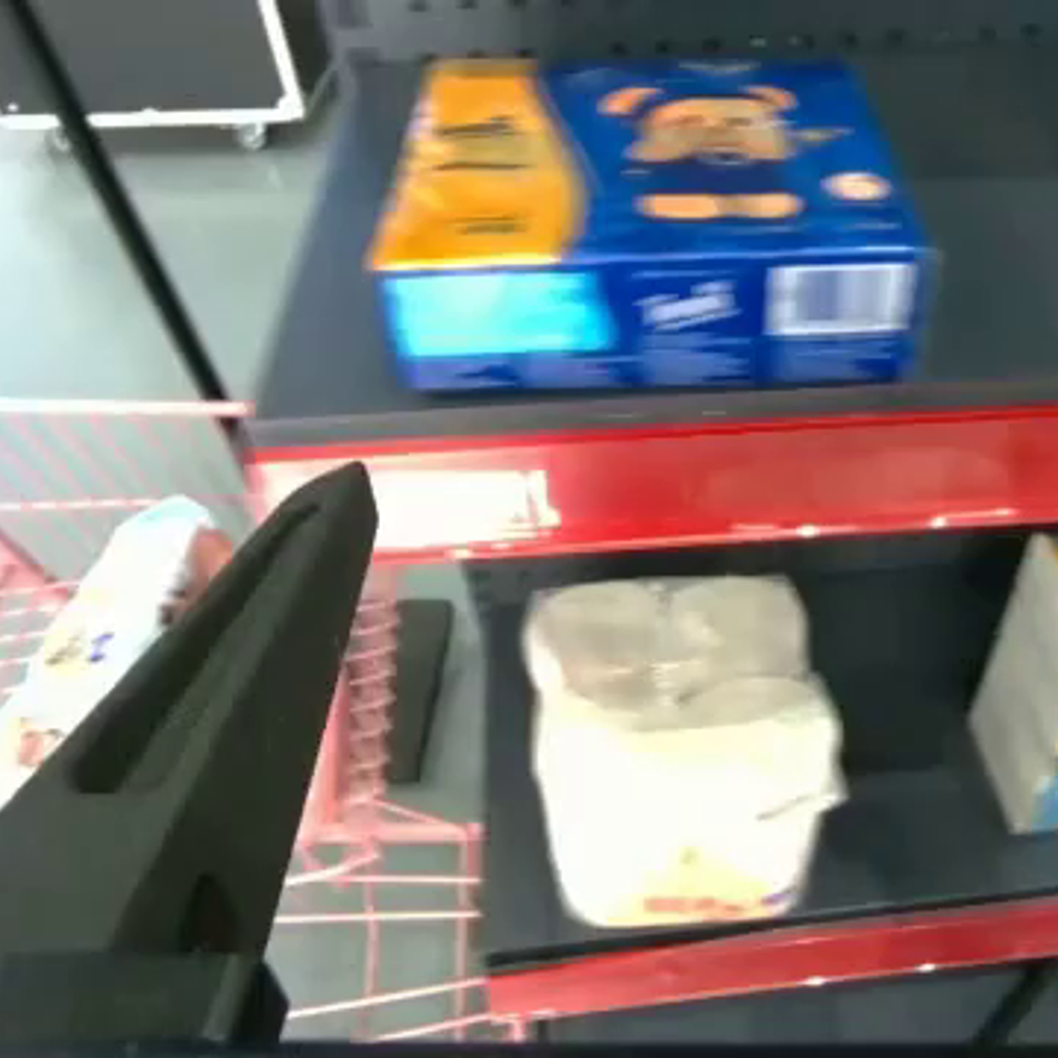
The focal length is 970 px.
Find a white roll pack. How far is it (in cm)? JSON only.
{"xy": [680, 736], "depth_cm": 49.7}
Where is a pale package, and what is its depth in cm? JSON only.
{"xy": [77, 650], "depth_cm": 52.9}
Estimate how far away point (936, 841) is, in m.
0.64
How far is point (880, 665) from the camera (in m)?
0.73
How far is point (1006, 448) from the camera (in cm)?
29.9
